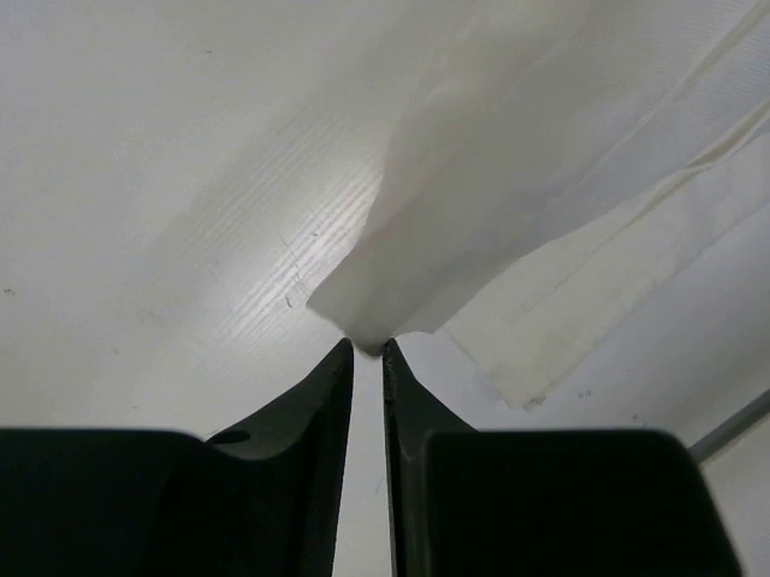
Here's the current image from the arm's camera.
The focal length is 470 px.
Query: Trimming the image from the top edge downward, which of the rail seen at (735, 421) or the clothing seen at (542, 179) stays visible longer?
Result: The rail
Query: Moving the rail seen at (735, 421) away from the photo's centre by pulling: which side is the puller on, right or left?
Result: Right
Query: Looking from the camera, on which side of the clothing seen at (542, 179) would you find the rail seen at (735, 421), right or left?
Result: Right
